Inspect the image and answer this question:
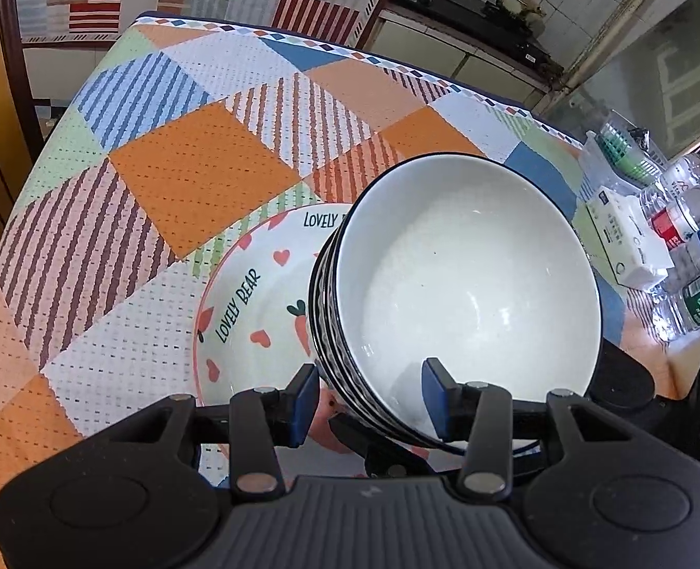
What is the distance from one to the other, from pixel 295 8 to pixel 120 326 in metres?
1.129

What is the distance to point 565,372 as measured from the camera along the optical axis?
14.5 centimetres

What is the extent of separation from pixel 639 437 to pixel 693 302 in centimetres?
48.5

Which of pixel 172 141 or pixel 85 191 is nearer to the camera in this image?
pixel 85 191

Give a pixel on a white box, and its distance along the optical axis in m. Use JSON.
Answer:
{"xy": [623, 240], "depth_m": 0.413}

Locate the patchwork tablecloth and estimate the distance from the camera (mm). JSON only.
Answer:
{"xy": [197, 188], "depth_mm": 272}

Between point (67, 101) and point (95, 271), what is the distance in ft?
4.601

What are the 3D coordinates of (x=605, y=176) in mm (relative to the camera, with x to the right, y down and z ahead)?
(402, -172, 500)

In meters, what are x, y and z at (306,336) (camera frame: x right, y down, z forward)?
(-0.025, 0.030, 0.222)

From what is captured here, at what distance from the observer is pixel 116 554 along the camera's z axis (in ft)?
0.130

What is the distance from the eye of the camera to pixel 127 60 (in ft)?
1.028

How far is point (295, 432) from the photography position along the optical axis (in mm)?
99

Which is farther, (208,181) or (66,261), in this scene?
(208,181)

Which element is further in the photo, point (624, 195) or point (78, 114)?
point (624, 195)

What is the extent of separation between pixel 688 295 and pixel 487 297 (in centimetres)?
42.6

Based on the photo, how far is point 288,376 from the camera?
0.207 metres

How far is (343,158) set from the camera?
1.125 ft

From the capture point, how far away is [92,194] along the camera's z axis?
0.236 metres

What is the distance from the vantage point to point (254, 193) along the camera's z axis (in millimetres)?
289
